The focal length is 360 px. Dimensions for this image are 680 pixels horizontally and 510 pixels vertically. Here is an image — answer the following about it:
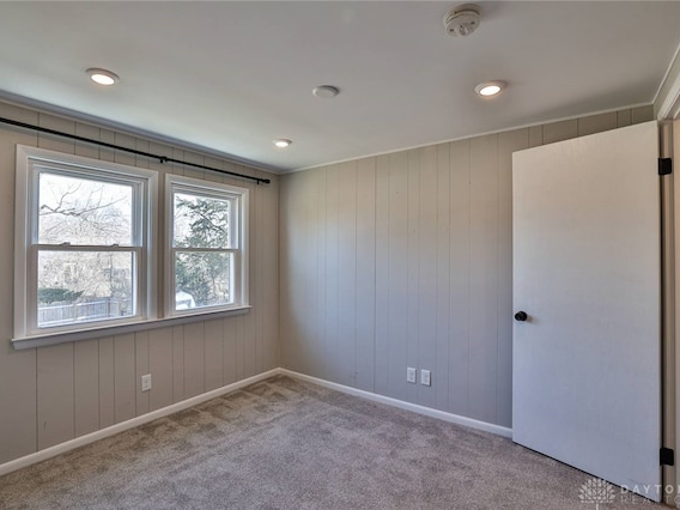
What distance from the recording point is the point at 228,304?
374 cm

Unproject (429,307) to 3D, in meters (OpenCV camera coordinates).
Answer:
(0.77, 0.45, 3.19)

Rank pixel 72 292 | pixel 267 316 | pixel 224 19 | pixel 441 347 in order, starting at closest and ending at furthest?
pixel 224 19
pixel 72 292
pixel 441 347
pixel 267 316

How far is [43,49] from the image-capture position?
1700 mm

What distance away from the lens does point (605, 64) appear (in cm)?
189

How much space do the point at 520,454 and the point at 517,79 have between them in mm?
2400

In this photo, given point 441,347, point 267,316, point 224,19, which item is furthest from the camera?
point 267,316

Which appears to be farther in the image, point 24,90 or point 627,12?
point 24,90

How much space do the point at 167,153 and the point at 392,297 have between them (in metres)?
2.38

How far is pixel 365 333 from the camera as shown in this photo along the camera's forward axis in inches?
141

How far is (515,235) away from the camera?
266 centimetres

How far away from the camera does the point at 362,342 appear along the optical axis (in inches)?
142

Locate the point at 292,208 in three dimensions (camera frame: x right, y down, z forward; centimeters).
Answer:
(-54, -52, 413)

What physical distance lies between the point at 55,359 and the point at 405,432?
8.47 feet

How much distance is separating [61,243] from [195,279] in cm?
114

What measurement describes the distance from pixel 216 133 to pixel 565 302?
2813 millimetres

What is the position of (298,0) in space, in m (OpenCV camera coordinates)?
(-0.16, -0.97, 1.38)

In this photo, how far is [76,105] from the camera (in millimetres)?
2350

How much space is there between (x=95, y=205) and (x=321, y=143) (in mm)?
1854

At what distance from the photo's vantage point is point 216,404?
3.35 metres

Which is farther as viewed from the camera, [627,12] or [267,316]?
[267,316]

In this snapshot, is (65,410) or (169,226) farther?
(169,226)

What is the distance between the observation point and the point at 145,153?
293 cm
